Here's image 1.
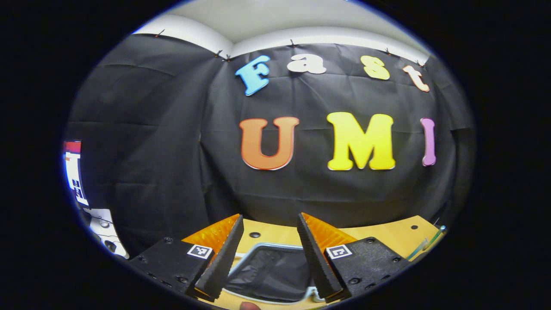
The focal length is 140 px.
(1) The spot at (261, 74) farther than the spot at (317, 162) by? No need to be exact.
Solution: about 14 cm
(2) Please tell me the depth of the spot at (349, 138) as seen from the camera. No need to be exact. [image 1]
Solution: about 55 cm
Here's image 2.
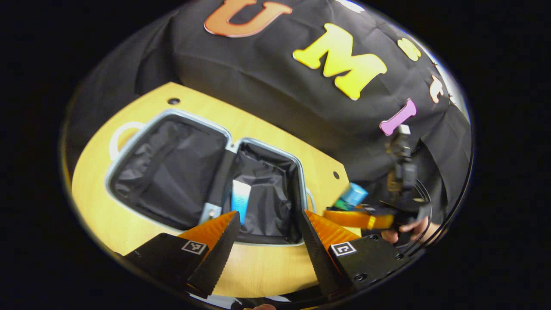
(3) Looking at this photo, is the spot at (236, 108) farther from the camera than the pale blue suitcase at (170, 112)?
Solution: yes
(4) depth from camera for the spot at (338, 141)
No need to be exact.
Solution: about 65 cm
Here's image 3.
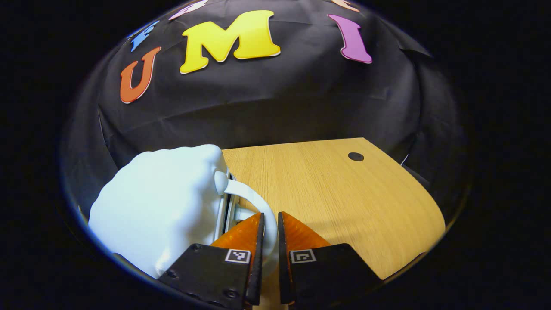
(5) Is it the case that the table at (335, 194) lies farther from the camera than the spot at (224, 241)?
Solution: yes
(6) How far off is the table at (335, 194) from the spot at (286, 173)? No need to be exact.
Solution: about 13 cm
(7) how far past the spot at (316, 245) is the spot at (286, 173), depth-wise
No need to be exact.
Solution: about 26 cm
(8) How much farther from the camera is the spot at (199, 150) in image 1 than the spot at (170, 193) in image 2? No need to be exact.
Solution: 56 cm
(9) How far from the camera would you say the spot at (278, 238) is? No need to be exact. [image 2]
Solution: about 27 cm
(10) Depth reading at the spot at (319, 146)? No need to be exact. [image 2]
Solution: about 69 cm
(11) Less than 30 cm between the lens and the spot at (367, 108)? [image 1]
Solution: no
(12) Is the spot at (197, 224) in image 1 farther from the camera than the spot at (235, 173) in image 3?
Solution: yes
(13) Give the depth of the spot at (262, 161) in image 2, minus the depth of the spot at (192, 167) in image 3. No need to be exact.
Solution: 29 cm
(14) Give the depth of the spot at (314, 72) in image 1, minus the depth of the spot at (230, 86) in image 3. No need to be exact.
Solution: 28 cm
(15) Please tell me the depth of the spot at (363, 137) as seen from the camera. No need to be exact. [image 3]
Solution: about 46 cm
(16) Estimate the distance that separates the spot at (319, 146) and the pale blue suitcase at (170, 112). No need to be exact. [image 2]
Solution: about 66 cm
